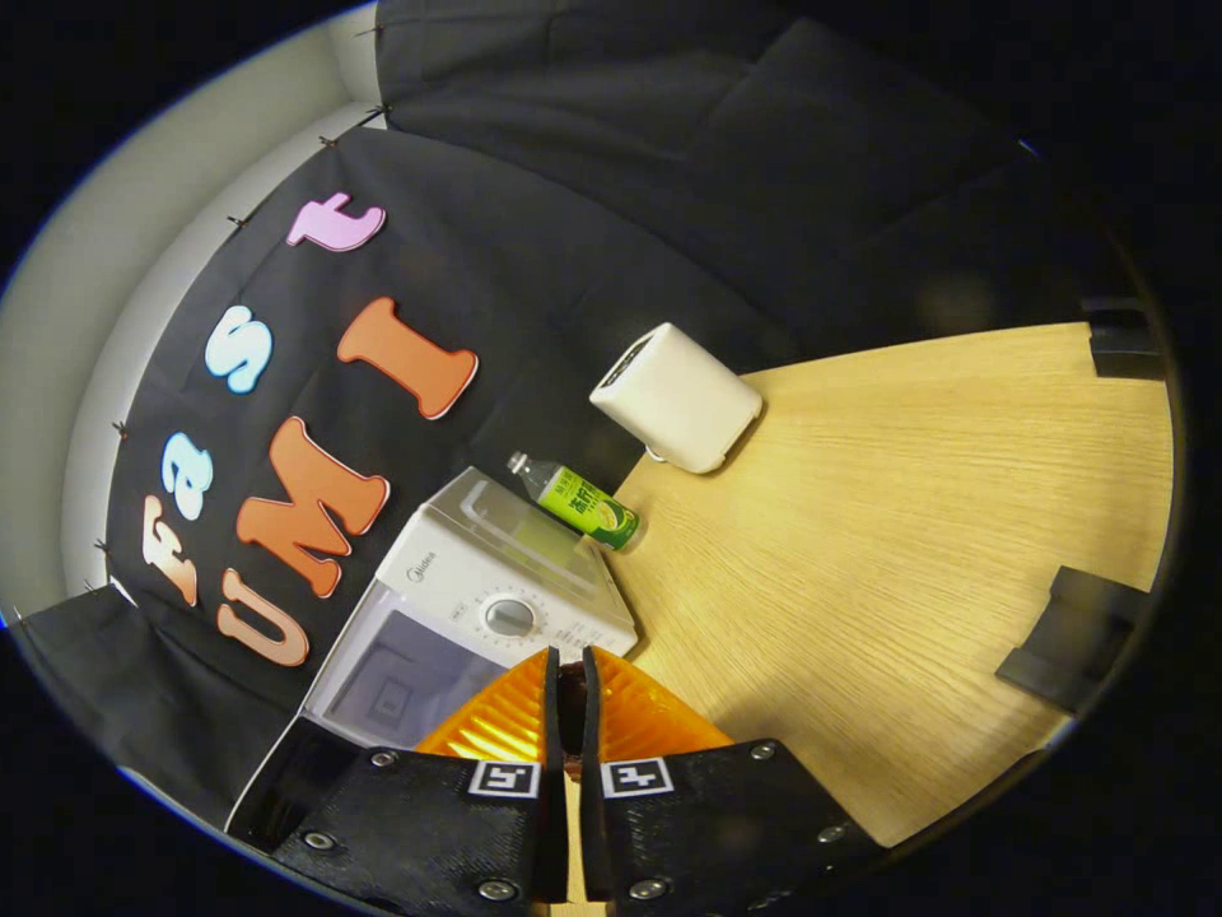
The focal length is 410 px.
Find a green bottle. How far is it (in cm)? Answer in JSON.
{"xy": [582, 503], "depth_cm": 50.1}
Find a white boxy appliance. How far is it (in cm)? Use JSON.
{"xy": [677, 398], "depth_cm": 39.4}
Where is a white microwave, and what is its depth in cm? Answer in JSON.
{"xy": [499, 599], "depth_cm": 30.1}
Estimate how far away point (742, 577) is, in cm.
29.5
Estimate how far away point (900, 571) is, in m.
0.166
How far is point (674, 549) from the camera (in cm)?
42.6
